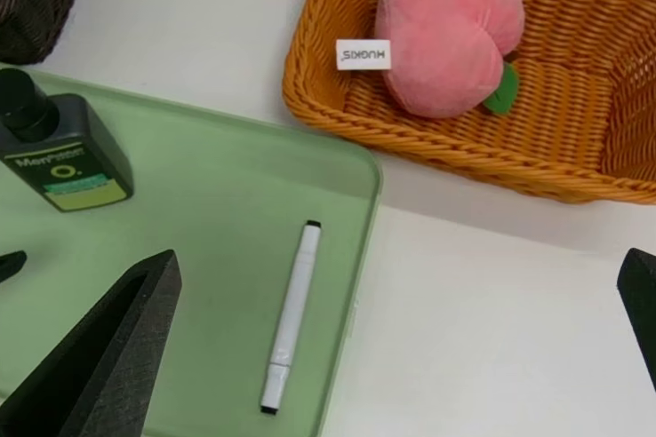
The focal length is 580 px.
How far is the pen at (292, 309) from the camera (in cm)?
44.5
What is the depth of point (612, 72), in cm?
50.4
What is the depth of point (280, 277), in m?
0.458
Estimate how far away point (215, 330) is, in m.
0.444
